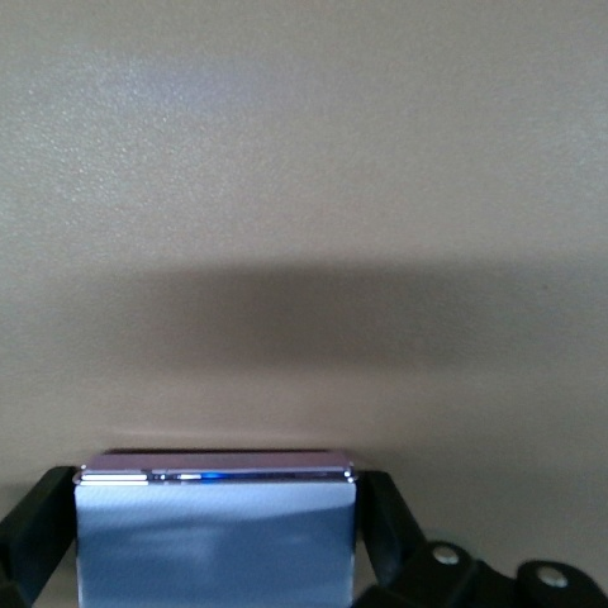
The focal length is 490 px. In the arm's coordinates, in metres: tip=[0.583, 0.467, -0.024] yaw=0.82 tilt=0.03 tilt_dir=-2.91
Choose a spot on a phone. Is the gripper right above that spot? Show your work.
Phone: at (217, 538)
Spot straight below the gripper: (224, 484)
Gap right in the picture ≈ 0.001 m
Gap up in the picture ≈ 0.004 m
Picture right, in the arm's axes = (cos(yaw), sin(yaw)) = (cos(0.82), sin(0.82)) = (0.682, 0.731)
Picture up, in the arm's axes = (-sin(yaw), cos(yaw)) = (-0.731, 0.682)
Move = gap right × picture right + gap up × picture up = 0.001 × (0.682, 0.731) + 0.004 × (-0.731, 0.682) = (-0.002, 0.003) m
Target = tip + move = (0.583, 0.467) + (-0.002, 0.003) = (0.581, 0.470) m
Length of the move = √((-0.002)² + 0.003²) = 0.004 m
Lined up (within 0.02 m)? 0.004 < 0.02, so yes
